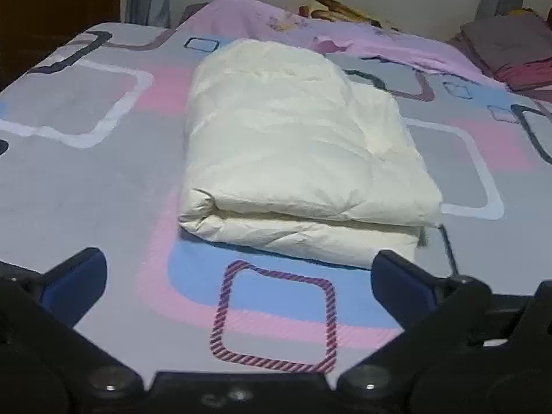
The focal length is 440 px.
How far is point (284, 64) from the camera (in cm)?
52.9
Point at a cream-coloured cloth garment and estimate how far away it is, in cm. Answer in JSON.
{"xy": [304, 160], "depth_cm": 39.5}
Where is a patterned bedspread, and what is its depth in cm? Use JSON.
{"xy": [71, 160], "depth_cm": 48.7}
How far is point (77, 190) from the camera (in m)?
0.450
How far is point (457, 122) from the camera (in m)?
0.722
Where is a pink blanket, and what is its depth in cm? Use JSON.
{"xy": [230, 16], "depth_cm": 135.7}
